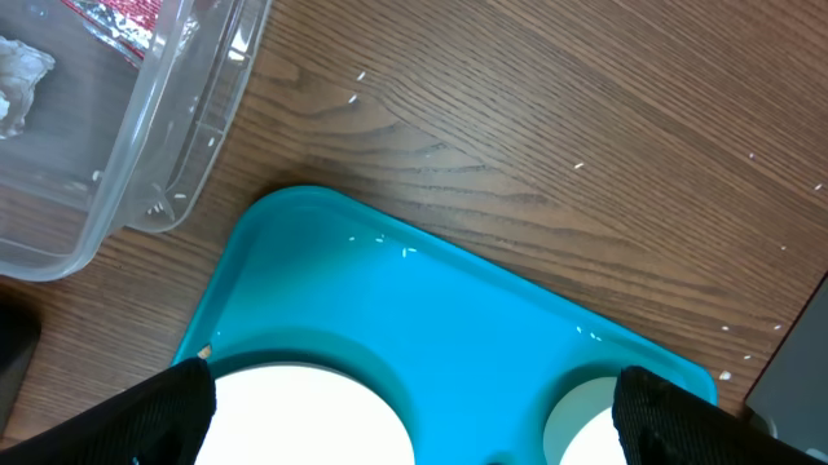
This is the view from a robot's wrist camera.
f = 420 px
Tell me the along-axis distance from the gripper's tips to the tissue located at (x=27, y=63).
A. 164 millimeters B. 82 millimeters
A. 164 millimeters
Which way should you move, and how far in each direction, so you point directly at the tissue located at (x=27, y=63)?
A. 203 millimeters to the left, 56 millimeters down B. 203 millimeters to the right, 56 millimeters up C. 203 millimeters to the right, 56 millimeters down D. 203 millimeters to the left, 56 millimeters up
D. 203 millimeters to the left, 56 millimeters up
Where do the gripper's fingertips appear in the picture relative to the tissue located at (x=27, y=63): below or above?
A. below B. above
A. below
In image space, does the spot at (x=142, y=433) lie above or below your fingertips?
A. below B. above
A. below
